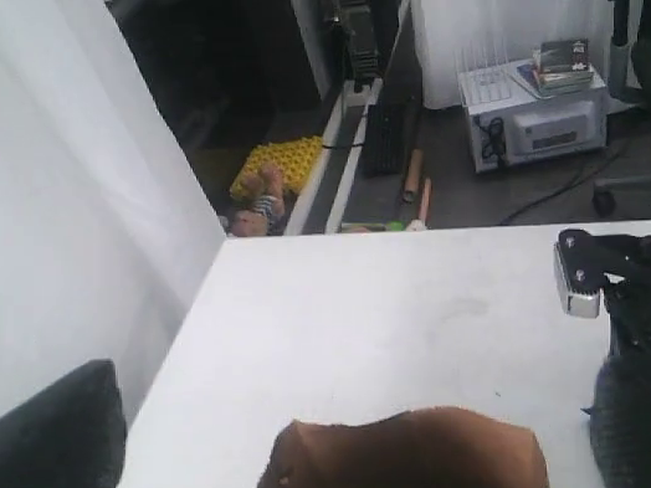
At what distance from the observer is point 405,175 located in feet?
7.072

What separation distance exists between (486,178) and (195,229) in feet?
4.387

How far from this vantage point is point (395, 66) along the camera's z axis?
271.8 cm

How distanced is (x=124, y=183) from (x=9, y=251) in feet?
0.723

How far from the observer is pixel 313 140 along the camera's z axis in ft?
7.740

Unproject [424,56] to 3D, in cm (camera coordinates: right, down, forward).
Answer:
(36.2, -68.6, 222.3)

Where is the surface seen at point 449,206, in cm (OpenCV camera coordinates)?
(42.0, -12.7, 205.6)

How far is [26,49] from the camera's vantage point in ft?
2.353

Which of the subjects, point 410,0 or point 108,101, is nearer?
point 108,101

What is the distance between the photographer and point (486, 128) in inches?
79.35

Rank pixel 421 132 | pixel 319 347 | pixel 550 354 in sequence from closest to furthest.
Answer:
pixel 550 354
pixel 319 347
pixel 421 132

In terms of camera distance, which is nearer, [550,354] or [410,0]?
[550,354]

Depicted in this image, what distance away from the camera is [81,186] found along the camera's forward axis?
0.800 metres

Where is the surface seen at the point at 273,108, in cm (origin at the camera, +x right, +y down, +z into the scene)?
(-22.7, -59.8, 270.5)

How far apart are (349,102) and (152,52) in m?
0.815

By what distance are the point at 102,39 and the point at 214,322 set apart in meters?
0.411

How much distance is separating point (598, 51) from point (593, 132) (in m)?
0.261

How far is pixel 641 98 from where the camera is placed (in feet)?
4.816

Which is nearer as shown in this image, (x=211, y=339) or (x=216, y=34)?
(x=211, y=339)

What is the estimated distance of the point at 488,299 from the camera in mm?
742

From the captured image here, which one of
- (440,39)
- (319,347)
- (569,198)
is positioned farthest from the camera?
(440,39)

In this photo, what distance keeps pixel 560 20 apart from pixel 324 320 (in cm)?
164.4

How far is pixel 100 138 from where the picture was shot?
835 millimetres
